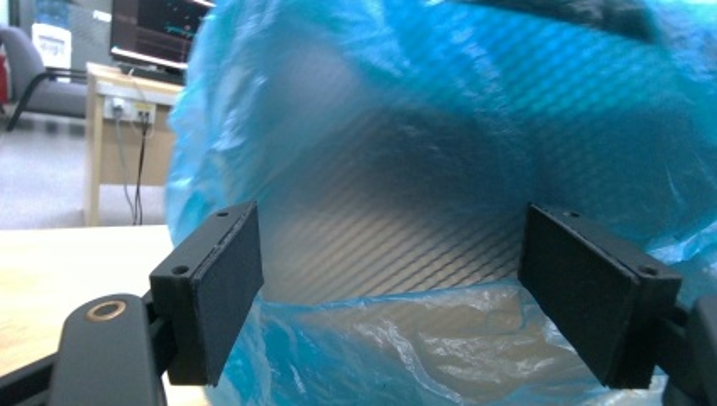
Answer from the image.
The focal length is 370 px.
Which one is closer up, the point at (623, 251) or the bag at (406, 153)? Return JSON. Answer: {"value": "point at (623, 251)"}
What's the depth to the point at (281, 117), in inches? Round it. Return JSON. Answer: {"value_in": 4}
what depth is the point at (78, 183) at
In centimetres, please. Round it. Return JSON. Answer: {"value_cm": 209}
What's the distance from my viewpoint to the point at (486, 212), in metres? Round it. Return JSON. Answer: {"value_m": 0.10}
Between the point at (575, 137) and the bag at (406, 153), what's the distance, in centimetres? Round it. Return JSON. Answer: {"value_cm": 4}
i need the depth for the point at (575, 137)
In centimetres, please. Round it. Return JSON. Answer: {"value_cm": 10}
